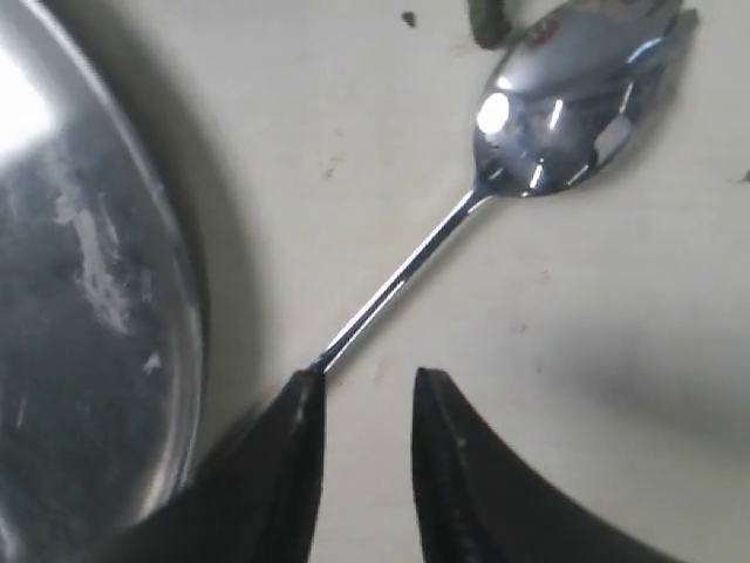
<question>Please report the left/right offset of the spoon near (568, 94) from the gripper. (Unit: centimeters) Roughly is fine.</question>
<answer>right by 5 cm</answer>
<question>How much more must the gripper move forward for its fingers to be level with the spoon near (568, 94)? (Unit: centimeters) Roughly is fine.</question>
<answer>~4 cm</answer>
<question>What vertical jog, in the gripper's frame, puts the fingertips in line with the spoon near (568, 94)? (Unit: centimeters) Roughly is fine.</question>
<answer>up by 6 cm</answer>
